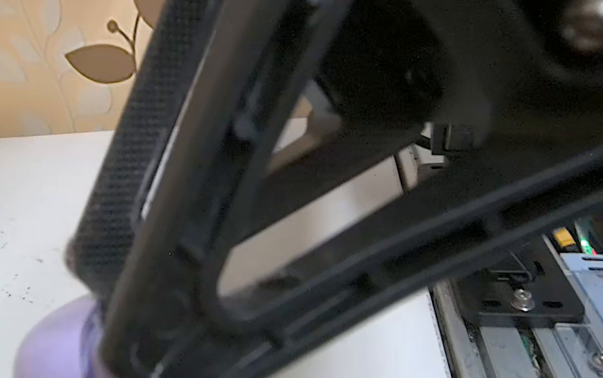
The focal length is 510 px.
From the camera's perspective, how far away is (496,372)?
34.0 cm

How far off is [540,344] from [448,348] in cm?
5.2

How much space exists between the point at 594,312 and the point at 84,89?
0.67 metres

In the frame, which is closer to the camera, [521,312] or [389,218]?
[389,218]

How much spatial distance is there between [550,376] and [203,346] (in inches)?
12.88

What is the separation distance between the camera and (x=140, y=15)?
687 millimetres

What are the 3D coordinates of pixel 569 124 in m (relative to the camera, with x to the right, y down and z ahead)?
(0.032, -0.008, 0.073)

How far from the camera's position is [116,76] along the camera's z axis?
72.9 cm

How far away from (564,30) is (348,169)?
0.162ft

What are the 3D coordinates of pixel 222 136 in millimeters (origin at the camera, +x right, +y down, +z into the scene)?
(-10, -6, 58)

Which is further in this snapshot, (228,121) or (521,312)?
(521,312)

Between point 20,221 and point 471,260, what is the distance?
538mm

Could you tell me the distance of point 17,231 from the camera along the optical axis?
485 millimetres

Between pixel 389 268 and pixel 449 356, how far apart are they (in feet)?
1.02

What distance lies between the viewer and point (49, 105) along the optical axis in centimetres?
75.3

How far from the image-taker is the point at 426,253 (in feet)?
0.23

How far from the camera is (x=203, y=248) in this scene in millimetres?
60

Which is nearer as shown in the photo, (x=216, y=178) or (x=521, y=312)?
(x=216, y=178)

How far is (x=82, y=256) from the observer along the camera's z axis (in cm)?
8.1

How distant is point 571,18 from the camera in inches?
2.68

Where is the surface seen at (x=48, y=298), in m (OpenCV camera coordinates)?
(-0.214, 0.087, 0.398)
